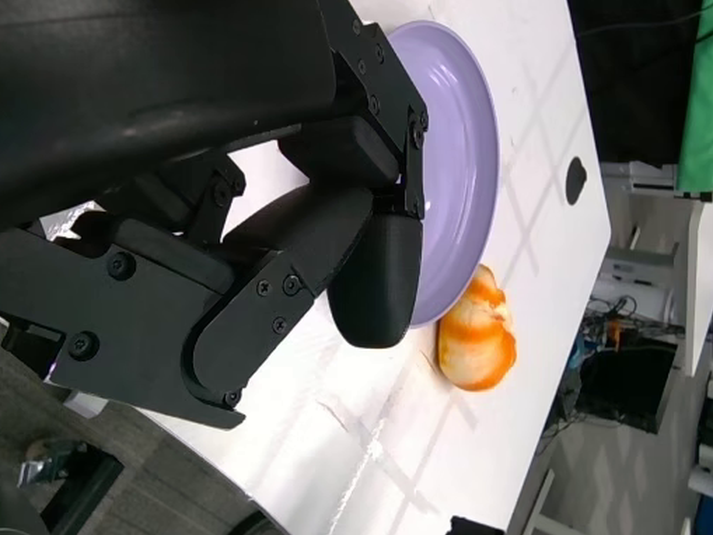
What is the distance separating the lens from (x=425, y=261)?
42.8 cm

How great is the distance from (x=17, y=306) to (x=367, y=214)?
0.085 m

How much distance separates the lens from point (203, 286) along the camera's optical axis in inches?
3.80

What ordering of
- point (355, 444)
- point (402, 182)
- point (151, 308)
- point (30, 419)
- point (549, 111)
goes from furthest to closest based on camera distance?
1. point (30, 419)
2. point (549, 111)
3. point (355, 444)
4. point (402, 182)
5. point (151, 308)

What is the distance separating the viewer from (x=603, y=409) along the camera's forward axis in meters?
2.623

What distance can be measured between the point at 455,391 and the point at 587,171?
377 millimetres

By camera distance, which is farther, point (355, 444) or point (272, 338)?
point (355, 444)

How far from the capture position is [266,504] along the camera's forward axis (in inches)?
13.34

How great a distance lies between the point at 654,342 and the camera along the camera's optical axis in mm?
2605

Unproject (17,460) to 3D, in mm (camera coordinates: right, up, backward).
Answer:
(-565, -321, -913)

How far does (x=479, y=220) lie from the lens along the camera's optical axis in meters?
0.452

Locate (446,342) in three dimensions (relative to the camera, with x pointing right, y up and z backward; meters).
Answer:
(0.073, -0.061, -0.458)

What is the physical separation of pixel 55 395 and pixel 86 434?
103mm

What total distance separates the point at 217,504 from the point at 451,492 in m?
0.896

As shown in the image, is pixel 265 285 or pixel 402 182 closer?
pixel 265 285

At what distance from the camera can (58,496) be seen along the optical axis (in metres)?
0.963

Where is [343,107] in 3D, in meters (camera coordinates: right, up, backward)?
(-0.003, 0.037, -0.127)

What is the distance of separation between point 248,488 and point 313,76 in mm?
289

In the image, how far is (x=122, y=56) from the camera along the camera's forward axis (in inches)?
2.49

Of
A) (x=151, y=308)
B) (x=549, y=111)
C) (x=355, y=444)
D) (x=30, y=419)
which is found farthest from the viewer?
(x=30, y=419)

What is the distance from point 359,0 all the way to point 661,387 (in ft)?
8.738

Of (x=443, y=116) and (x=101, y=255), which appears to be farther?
(x=443, y=116)

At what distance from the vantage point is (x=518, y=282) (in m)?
0.594
